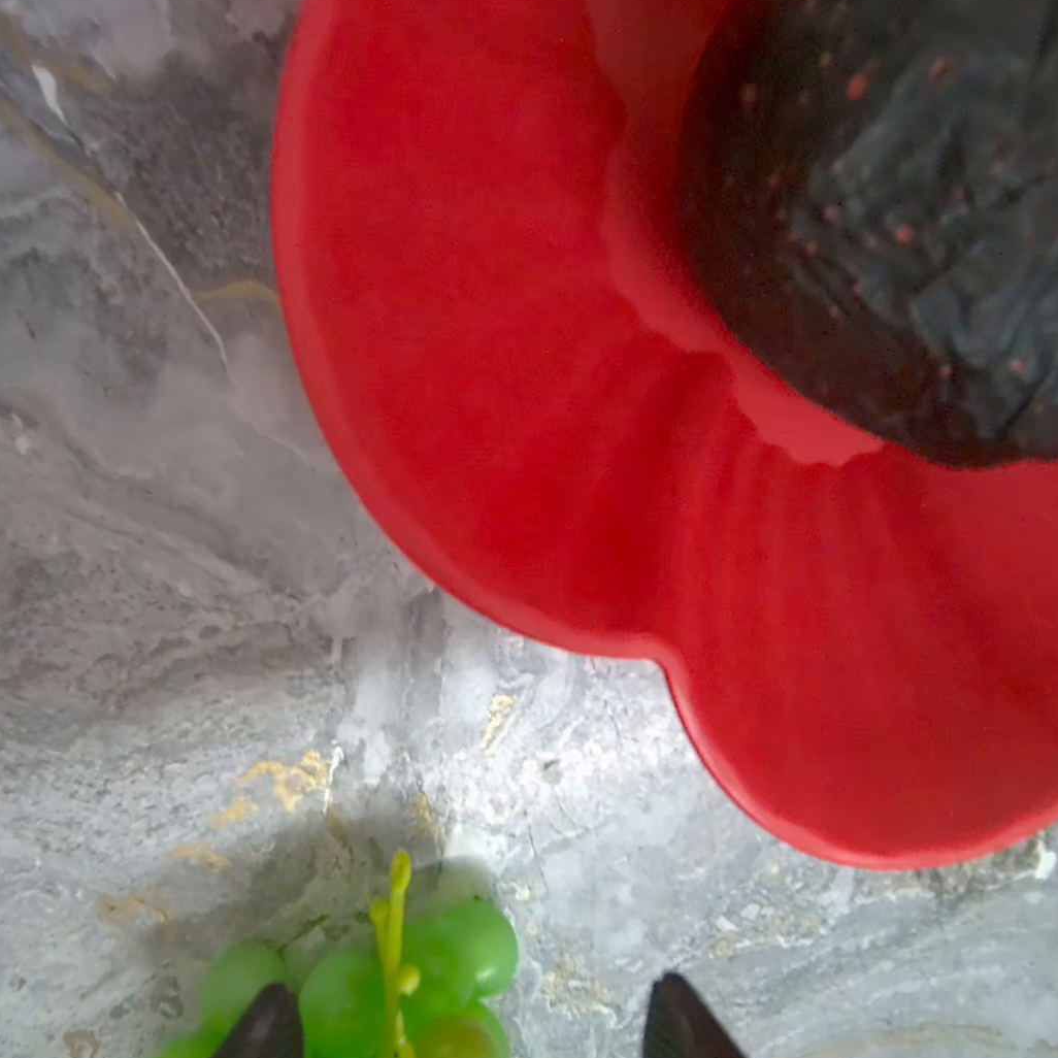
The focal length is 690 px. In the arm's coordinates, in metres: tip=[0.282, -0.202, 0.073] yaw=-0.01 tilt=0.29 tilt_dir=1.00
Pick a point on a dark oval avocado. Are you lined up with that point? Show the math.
Dark oval avocado: at (934, 239)
Where the gripper would land: (419, 802)
Gap right in the image ≈ 0.062 m
Gap up in the image ≈ 0.096 m
Image right, in the arm's axes = (cos(yaw), sin(yaw)) = (cos(-0.01), sin(-0.01)) = (1.000, -0.010)
Image up, in the arm's axes = (-sin(yaw), cos(yaw)) = (0.010, 1.000)
Move = gap right · image right + gap up · image up = 0.062 · (1.000, -0.010) + 0.096 · (0.010, 1.000) = (0.063, 0.095) m
Target = tip + move = (0.282, -0.202) + (0.063, 0.095) = (0.345, -0.107) m
Length of the move = √(0.063² + 0.095²) = 0.114 m
Lined up (within 0.02 m)? 0.114 ≥ 0.02, so no
